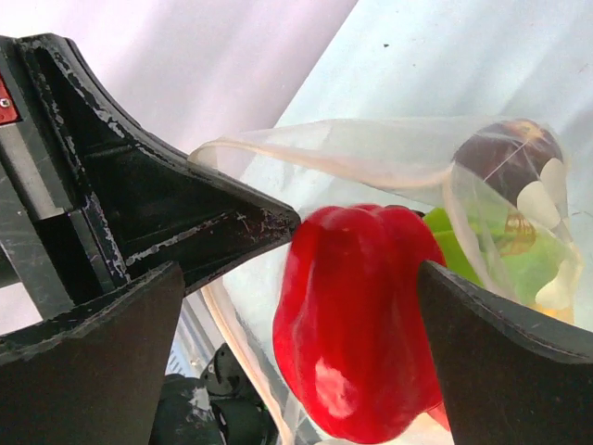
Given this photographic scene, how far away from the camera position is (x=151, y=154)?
0.146 metres

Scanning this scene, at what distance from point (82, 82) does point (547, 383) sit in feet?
0.487

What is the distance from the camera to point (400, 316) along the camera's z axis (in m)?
0.142

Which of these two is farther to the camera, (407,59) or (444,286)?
(407,59)

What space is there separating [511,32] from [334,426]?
397mm

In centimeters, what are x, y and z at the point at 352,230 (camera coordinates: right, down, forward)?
(2.1, 0.3, 15.0)

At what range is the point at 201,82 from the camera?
0.515 meters

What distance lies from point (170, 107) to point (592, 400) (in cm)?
52.6

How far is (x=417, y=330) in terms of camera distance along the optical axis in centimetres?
14.5

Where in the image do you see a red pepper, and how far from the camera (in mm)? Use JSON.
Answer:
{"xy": [354, 315], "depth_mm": 139}

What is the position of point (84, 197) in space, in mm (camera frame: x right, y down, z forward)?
(-71, -8, 133)

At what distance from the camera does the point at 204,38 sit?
1.595 feet

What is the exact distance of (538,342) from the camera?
0.247 feet

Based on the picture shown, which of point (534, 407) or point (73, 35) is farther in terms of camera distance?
point (73, 35)

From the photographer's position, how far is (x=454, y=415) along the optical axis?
11.3 cm

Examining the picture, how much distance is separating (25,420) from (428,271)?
0.116m

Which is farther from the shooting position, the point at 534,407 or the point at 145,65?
the point at 145,65

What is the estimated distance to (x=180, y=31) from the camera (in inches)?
18.36
